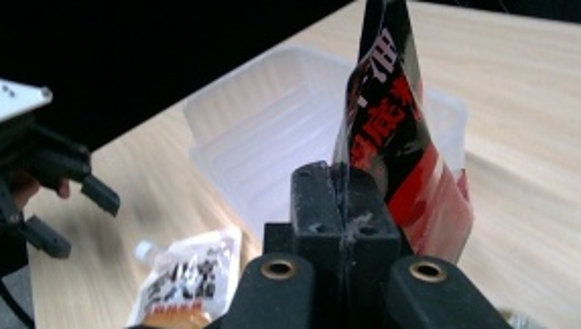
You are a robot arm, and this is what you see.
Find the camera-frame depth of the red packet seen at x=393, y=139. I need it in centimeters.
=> 10.5cm
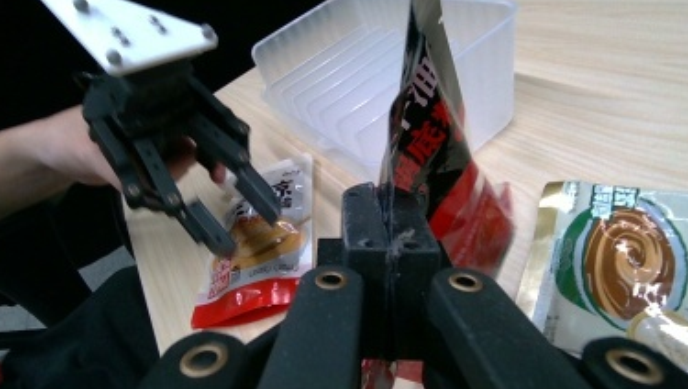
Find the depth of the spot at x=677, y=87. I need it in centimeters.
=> 28.5cm
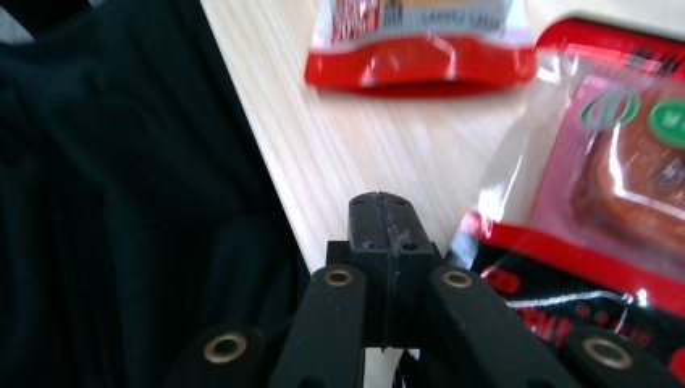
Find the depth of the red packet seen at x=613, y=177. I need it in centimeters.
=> 12.6cm
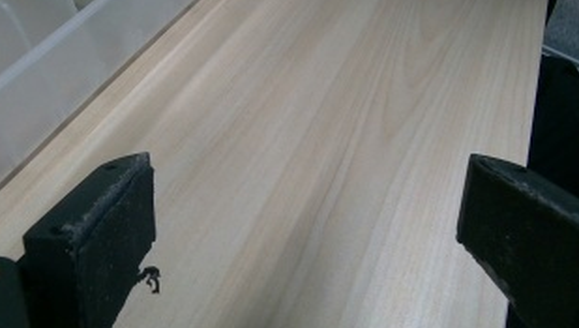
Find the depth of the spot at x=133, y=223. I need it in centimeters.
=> 8.4cm
